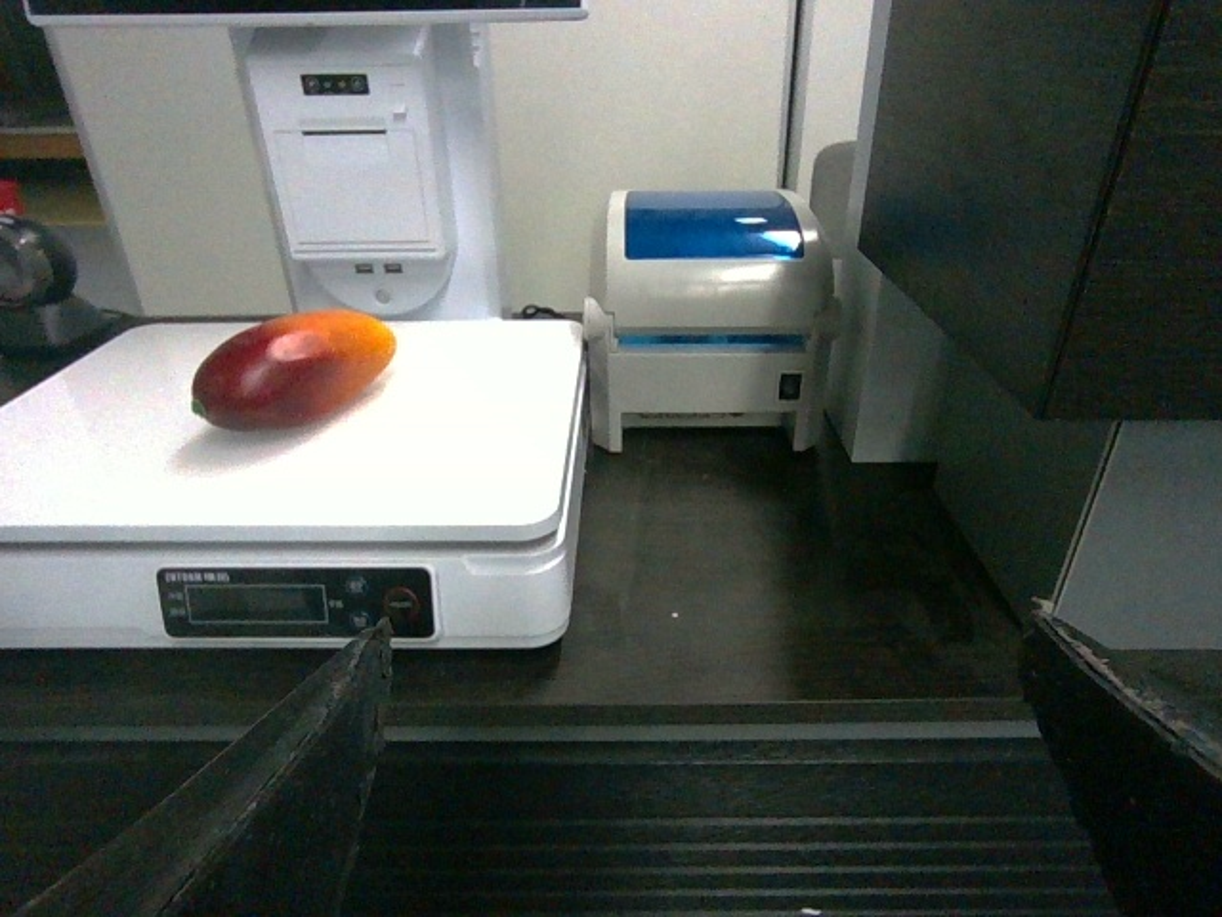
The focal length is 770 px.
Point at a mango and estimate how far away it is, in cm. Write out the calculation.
Pixel: (291, 371)
Edges: (194, 383), (391, 358)
Size in pixels = √((391 − 194)² + (383 − 358)²) = 199 px
Real size ≈ 10.9 cm
Depth = focal length × real size ÷ size in pixels = 770 × 10.9 ÷ 199 = 42.2 cm
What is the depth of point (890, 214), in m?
0.44
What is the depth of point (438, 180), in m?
0.58
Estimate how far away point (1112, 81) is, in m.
0.23
